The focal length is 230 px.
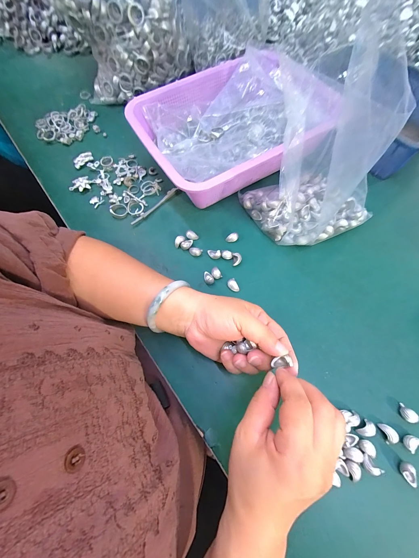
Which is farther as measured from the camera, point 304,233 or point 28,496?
point 304,233

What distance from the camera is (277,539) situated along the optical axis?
0.535 feet

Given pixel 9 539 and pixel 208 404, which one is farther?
pixel 208 404

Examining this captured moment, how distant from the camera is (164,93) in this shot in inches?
14.49

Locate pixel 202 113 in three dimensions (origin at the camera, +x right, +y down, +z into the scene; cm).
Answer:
(-1.2, -28.8, 39.3)

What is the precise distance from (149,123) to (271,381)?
417mm

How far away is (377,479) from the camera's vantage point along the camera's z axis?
0.23m

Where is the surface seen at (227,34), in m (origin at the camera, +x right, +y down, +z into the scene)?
(0.033, -0.462, 0.428)

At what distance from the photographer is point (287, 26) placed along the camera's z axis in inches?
22.13

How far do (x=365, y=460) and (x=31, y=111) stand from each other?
2.551ft

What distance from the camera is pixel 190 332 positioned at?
0.789 feet

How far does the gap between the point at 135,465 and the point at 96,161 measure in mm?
448

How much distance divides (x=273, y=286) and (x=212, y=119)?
0.31 meters

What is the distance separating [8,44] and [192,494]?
0.97m

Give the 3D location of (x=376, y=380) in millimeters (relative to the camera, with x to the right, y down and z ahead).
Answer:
(198, 121, 269)

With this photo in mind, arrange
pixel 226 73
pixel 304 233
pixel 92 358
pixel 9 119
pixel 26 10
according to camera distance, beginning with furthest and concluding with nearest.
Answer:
pixel 26 10, pixel 9 119, pixel 226 73, pixel 304 233, pixel 92 358

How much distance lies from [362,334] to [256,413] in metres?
0.19

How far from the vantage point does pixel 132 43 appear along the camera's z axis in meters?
0.38

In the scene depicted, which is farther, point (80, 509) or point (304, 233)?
point (304, 233)

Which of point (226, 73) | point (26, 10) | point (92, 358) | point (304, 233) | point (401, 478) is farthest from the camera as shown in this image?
point (26, 10)

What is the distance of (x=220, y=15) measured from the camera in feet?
1.45

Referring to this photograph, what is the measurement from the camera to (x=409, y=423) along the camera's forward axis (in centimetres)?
25.1

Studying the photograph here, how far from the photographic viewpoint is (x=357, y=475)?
0.758 ft
